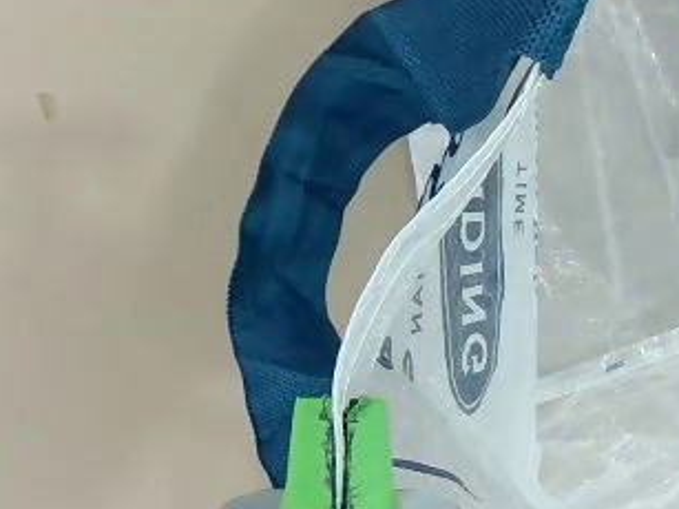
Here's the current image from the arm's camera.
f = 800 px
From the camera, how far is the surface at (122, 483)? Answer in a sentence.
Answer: The range from the camera to the surface at (122, 483) is 14.7 inches.
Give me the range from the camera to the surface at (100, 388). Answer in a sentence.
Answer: Looking through the camera, the surface at (100, 388) is about 14.4 inches away.
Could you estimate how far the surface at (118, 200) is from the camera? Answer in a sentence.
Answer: The camera is separated from the surface at (118, 200) by 14.1 inches.
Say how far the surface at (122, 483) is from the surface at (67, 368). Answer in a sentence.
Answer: The surface at (122, 483) and the surface at (67, 368) are 2.5 inches apart.
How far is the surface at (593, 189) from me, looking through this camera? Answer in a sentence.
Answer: From where the picture was taken, the surface at (593, 189) is about 15.4 inches away.
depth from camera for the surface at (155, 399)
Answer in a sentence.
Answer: The estimated depth of the surface at (155, 399) from the camera is 14.6 inches.
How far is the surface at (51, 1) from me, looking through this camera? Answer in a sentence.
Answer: Relative to the camera, the surface at (51, 1) sits at a depth of 13.5 inches.
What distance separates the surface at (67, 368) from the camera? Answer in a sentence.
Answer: The surface at (67, 368) is at a depth of 14.3 inches.
